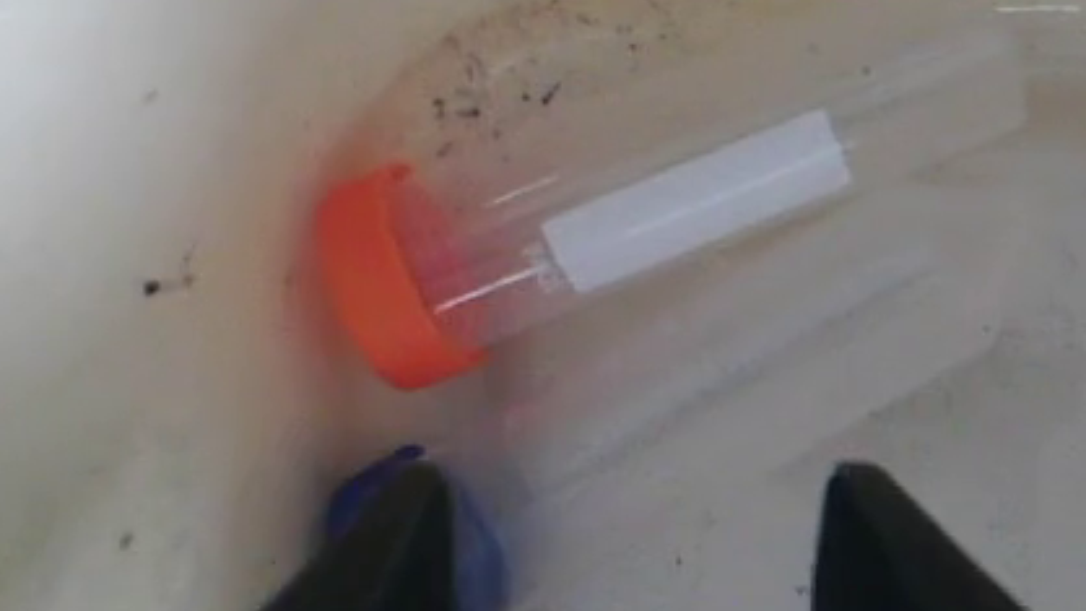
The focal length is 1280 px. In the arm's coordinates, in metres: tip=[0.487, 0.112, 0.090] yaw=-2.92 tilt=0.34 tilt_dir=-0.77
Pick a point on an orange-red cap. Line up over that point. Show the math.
Orange-red cap: at (385, 276)
Going straight down, the gripper lands at: (731, 392)
Gap right in the image ≈ -0.047 m
Gap up in the image ≈ 0.019 m
Image right, in the arm's axes = (cos(yaw), sin(yaw)) = (cos(-2.92), sin(-2.92)) = (-0.976, -0.220)
Image up, in the arm's axes = (-sin(yaw), cos(yaw)) = (0.220, -0.976)
Move = gap right · image right + gap up · image up = -0.047 · (-0.976, -0.220) + 0.019 · (0.220, -0.976) = (0.050, -0.008) m
Target = tip + move = (0.487, 0.112) + (0.050, -0.008) = (0.537, 0.104) m
Distance to move = √(0.050² + (-0.008)²) = 0.051 m
Lined up before the move (within 0.02 m)? 0.051 ≥ 0.02, so no
